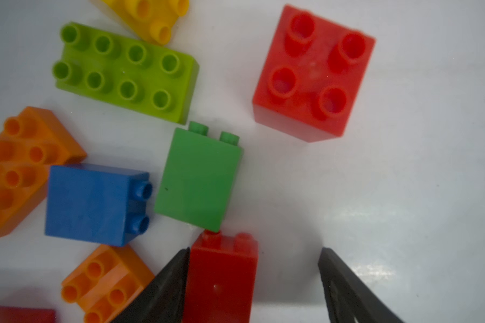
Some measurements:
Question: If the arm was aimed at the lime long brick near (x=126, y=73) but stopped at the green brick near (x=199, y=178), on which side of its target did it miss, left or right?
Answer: right

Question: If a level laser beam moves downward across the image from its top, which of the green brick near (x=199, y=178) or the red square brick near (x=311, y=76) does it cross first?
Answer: the red square brick

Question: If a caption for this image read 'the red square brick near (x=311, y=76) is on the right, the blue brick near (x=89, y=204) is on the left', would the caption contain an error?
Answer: no

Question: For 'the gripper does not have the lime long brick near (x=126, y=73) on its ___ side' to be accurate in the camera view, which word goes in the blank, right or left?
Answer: right

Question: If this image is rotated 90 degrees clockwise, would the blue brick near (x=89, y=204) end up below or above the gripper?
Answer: above

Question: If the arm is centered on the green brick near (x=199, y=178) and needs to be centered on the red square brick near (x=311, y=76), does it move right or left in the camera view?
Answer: right

